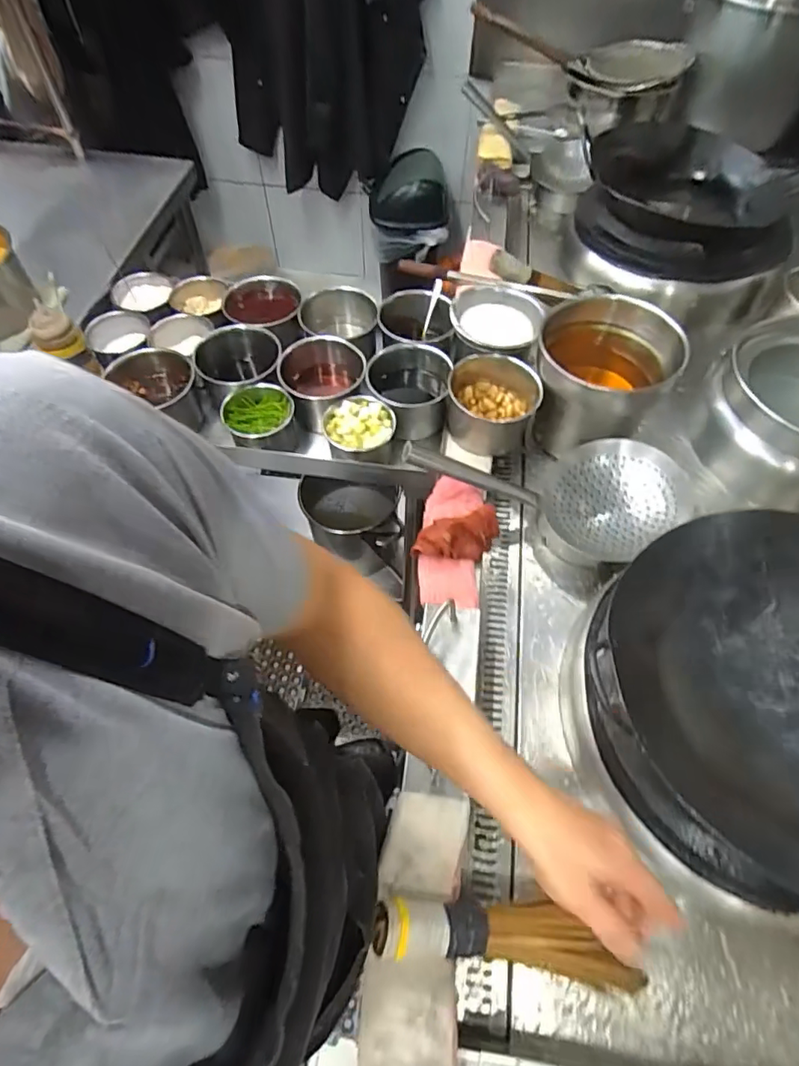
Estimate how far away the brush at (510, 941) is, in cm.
57.2
